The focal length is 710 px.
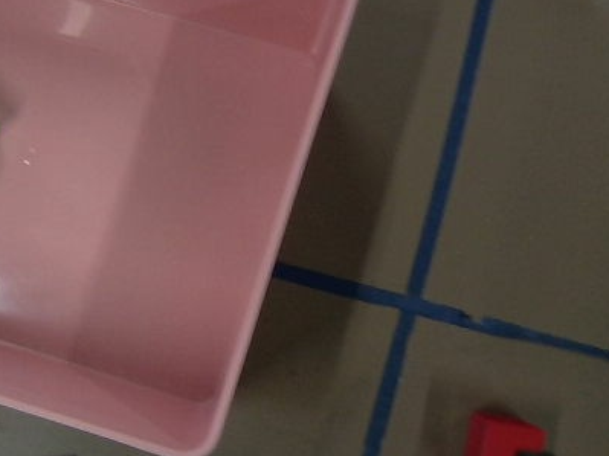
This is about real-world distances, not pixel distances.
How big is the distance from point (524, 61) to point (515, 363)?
0.591 feet

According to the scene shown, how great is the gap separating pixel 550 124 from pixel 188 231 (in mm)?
225

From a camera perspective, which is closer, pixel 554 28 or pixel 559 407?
pixel 559 407

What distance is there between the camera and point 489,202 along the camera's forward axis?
43.0 cm

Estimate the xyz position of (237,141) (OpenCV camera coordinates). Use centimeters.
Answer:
(-4.0, -5.2, 42.4)

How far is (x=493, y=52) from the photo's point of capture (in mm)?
441

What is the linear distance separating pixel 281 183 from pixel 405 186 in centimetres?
7.3

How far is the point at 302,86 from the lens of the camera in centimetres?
43.0

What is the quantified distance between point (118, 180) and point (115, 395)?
0.420ft

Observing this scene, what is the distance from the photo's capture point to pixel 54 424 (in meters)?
0.40

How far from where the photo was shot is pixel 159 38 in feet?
1.41

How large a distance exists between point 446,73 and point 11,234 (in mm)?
279

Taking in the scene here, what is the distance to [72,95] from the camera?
1.386 ft

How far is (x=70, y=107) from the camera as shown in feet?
1.38

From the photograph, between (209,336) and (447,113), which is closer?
(209,336)

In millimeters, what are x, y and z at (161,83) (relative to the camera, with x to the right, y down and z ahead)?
(-87, -89, 426)

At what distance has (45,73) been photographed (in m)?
0.42

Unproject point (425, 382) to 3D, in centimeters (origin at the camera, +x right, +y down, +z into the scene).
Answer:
(6.8, 8.8, 41.5)

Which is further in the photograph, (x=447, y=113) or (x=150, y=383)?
(x=447, y=113)

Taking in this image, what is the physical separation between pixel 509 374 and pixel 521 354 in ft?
0.04

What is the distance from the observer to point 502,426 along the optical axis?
384mm
